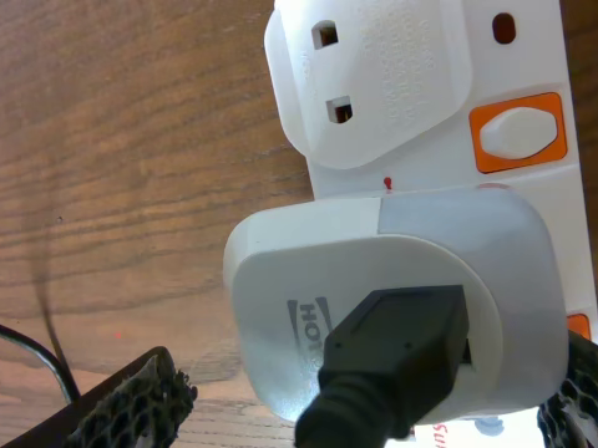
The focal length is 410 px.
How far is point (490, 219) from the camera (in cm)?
7.1
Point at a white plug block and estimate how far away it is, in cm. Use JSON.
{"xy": [371, 69], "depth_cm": 9.6}
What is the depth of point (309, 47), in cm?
9.9
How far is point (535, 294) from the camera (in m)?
0.068
